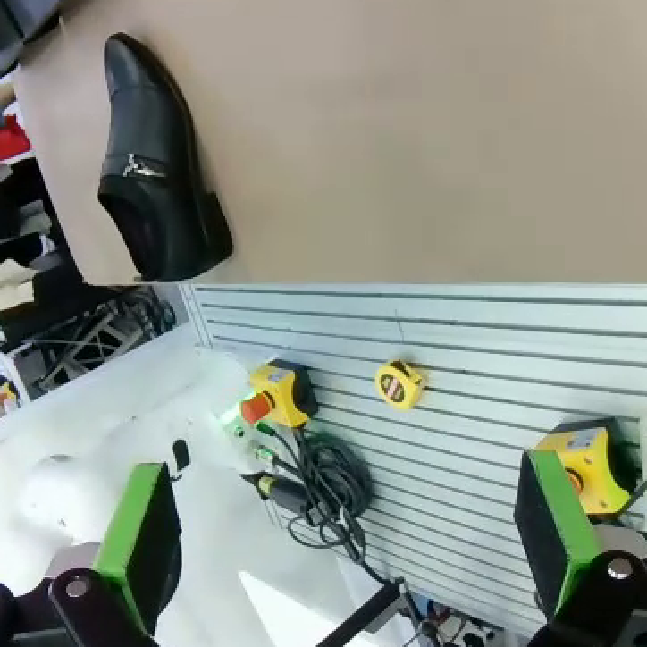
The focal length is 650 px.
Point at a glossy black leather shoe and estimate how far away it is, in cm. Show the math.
Position in the image: (170, 224)
Edge pixels: (101, 173), (195, 142)
Size in pixels = √((195 - 101)² + (173 - 142)²) = 99 px
Physical size ≈ 10.2 cm
Depth = focal length × physical size / size in pixels = 650 × 10.2 / 99 = 67.0 cm
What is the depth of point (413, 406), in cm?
77.3
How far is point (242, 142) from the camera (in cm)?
59.5
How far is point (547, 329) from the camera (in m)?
0.603
